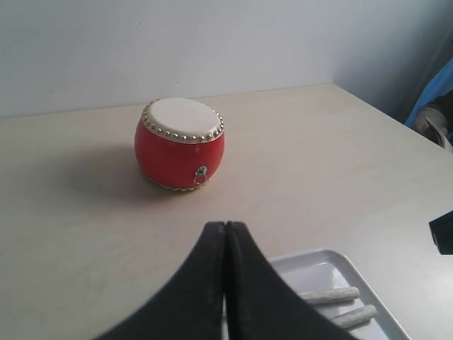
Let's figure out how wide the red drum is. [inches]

About 5.2 in

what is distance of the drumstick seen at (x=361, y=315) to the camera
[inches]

About 16.5 in

